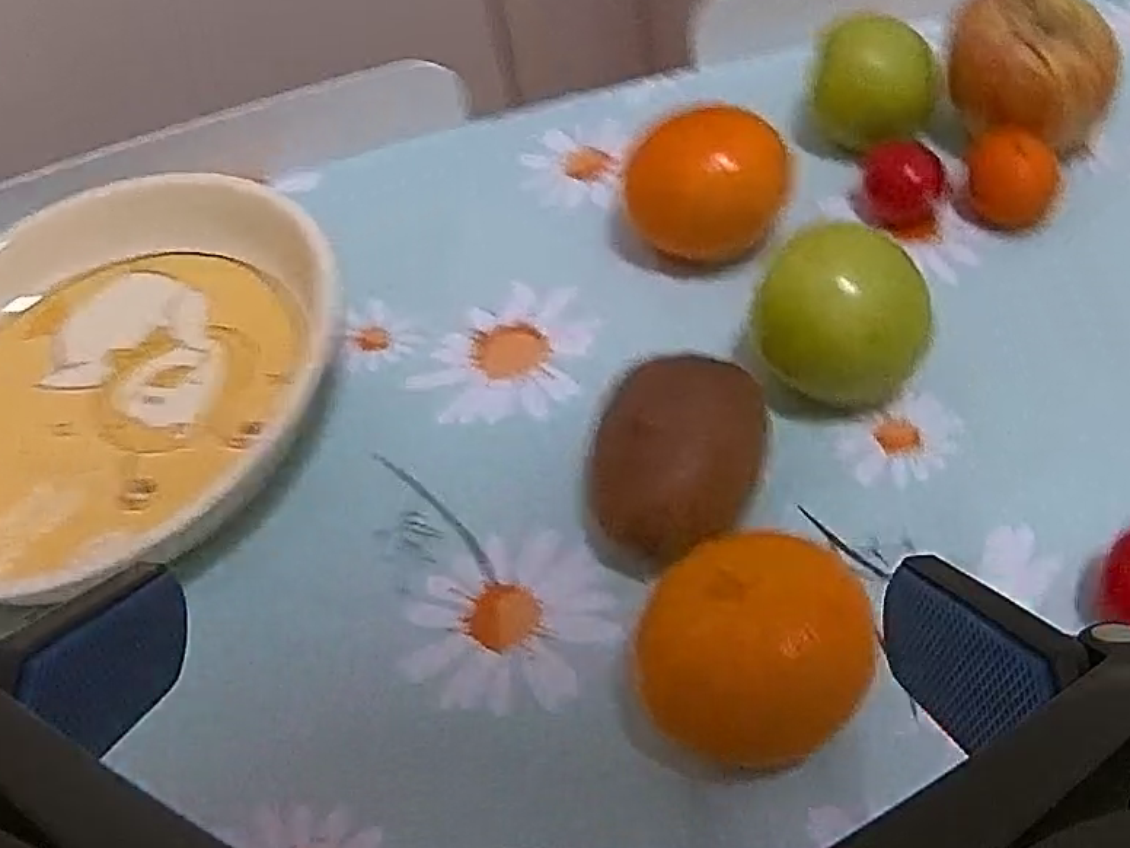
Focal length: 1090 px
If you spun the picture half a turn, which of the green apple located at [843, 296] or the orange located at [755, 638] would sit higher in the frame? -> the orange
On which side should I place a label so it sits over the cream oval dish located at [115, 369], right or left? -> left
